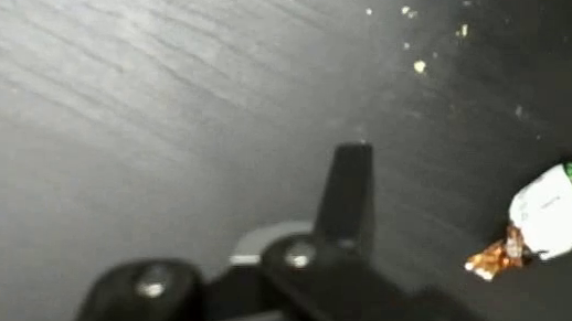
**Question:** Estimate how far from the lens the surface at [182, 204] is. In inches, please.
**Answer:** 10.1

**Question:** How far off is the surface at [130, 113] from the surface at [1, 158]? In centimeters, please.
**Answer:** 4.4

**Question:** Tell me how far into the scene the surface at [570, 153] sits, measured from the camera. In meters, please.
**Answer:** 0.225

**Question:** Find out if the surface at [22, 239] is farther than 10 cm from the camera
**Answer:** Yes

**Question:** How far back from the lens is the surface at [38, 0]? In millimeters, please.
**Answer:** 244

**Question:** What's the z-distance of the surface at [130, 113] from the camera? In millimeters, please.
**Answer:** 250

